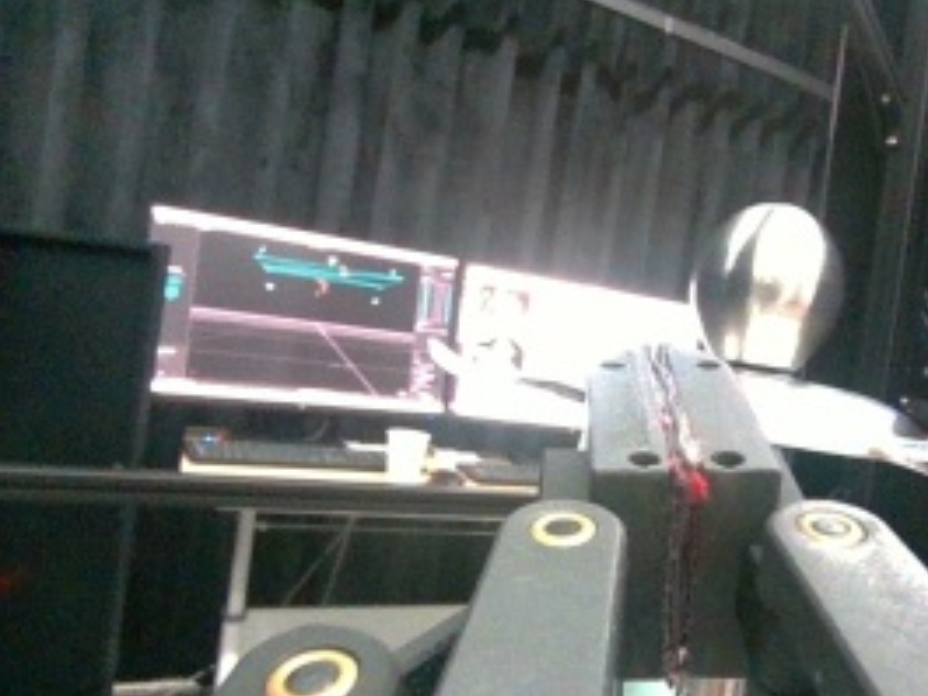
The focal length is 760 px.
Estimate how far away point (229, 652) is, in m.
1.457
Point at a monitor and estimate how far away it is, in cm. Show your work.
Position in the image: (306, 313)
Edges: (167, 301), (449, 331)
Size in pixels = √((449 - 167)² + (331 - 301)²) = 284 px
Real size ≈ 52.9 cm
Distance = focal length · real size / size in pixels = 760 · 52.9 / 284 = 141.6 cm
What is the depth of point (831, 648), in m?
0.059
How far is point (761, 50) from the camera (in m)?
2.384
